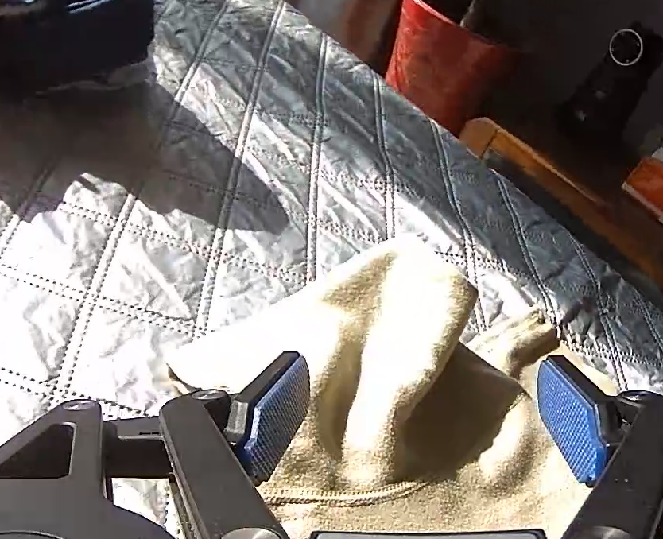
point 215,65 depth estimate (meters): 0.43
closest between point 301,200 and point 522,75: point 301,200
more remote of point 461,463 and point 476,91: point 476,91
